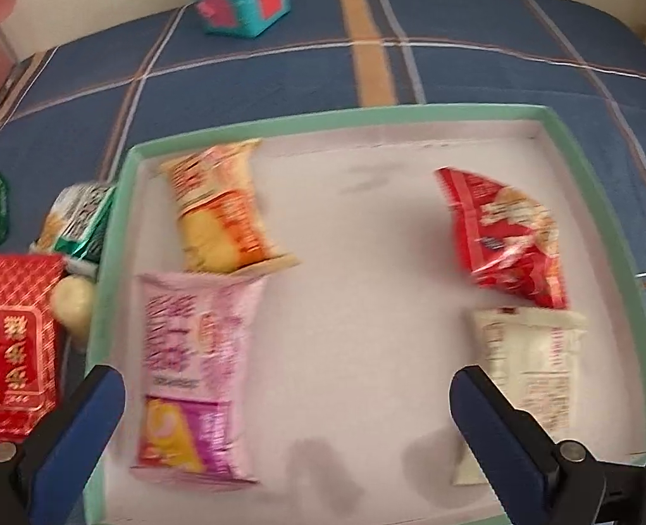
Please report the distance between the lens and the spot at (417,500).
6.1 inches
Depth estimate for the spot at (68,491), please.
2.4 inches
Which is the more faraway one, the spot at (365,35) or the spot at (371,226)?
the spot at (365,35)
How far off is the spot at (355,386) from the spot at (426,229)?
3.8 inches
